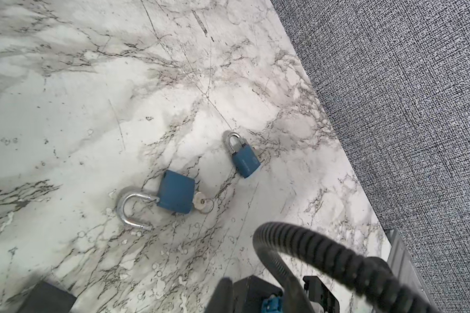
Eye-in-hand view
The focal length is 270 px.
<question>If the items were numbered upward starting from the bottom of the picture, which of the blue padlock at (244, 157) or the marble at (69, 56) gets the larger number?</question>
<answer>the marble</answer>
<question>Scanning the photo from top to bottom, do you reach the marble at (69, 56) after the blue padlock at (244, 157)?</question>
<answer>no</answer>
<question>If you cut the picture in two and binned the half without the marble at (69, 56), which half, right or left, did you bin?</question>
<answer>right</answer>
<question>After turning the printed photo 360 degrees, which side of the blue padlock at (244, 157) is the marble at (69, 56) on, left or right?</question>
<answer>left</answer>
